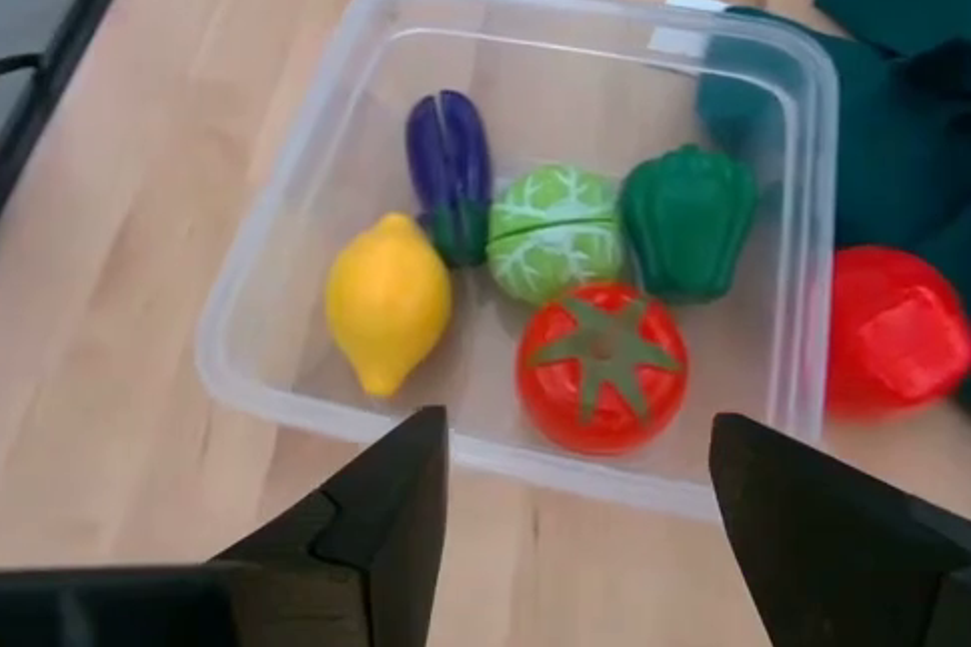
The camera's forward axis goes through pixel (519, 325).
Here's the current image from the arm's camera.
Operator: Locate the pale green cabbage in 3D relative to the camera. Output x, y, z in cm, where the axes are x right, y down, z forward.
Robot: 1.2, -3.2, 21.9
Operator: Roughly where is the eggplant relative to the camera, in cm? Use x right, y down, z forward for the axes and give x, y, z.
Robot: -2.6, -6.6, 24.1
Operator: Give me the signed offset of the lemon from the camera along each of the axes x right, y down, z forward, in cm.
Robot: -4.2, -0.7, 21.4
